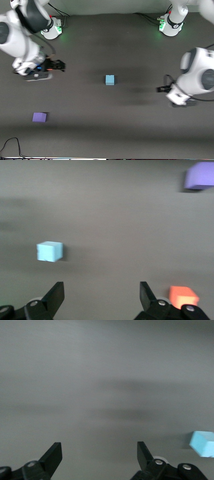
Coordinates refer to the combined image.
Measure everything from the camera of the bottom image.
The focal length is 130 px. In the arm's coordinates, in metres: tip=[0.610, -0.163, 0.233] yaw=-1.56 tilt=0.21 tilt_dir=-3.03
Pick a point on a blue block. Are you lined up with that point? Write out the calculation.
Blue block: at (202, 444)
Spot straight below the gripper: (102, 398)
Offset right in the picture ≈ 0.310 m
Offset up in the picture ≈ -0.147 m
Picture right, in the arm's axes = (cos(yaw), sin(yaw)) = (cos(-1.56), sin(-1.56)) = (0.011, -1.000)
Picture up, in the arm's axes = (-sin(yaw), cos(yaw)) = (1.000, 0.011)
Move = offset right × picture right + offset up × picture up = 0.310 × (0.011, -1.000) + (-0.147) × (1.000, 0.011) = (-0.144, -0.312) m
Target = tip + move = (0.610, -0.163) + (-0.144, -0.312) = (0.466, -0.475) m
Distance to move = √((-0.144)² + (-0.312)²) = 0.344 m
Lined up (within 0.02 m)? 0.344 ≥ 0.02, so no
